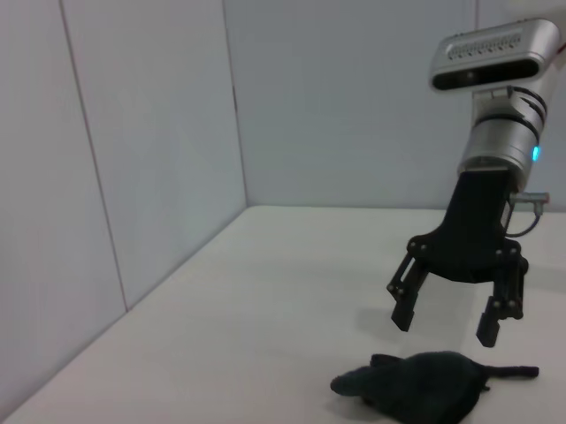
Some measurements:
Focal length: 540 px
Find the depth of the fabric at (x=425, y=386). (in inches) 18.0 in
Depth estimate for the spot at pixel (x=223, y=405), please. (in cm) 49.4 cm
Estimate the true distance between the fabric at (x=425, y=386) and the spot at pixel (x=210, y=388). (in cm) 20.0 cm
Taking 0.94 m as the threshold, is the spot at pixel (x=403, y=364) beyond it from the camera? no
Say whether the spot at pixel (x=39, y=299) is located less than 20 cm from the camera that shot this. no
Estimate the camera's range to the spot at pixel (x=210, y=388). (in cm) 51.9 cm
